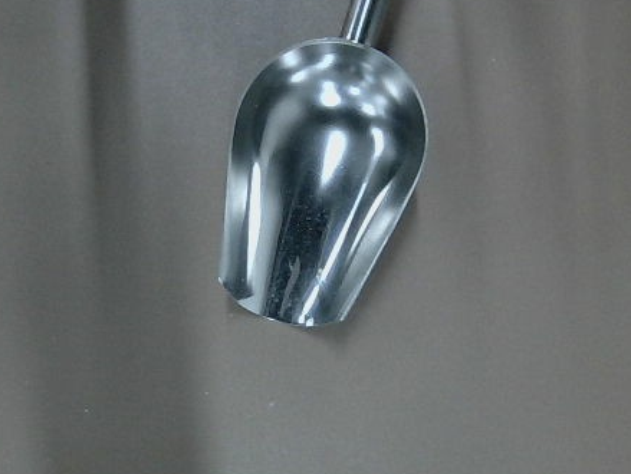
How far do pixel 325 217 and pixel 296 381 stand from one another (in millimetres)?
92

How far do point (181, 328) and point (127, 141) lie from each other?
10.8 centimetres

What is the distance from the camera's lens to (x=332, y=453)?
361 mm

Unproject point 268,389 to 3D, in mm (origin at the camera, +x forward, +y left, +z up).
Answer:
(361, 26, -84)

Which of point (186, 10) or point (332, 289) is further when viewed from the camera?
point (186, 10)

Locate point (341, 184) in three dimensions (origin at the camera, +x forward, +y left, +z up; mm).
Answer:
(345, -13, 27)

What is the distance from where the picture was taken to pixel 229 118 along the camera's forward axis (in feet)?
1.215

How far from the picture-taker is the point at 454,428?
365 millimetres

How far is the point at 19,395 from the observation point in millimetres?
354

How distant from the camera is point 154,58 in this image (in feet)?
1.215

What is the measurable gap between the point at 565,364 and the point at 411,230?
0.112 metres

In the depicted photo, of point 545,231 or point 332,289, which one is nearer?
point 332,289

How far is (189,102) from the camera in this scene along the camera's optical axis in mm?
370

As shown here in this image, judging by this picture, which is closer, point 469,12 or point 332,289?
point 332,289

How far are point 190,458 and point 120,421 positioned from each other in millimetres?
44

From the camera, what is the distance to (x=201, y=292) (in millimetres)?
363

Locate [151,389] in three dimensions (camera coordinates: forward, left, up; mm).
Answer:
(358, 90, -84)

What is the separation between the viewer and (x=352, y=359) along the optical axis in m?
0.365

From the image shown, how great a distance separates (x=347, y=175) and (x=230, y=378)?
0.127 m

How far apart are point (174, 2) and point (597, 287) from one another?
283 mm

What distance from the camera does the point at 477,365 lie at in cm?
36.8
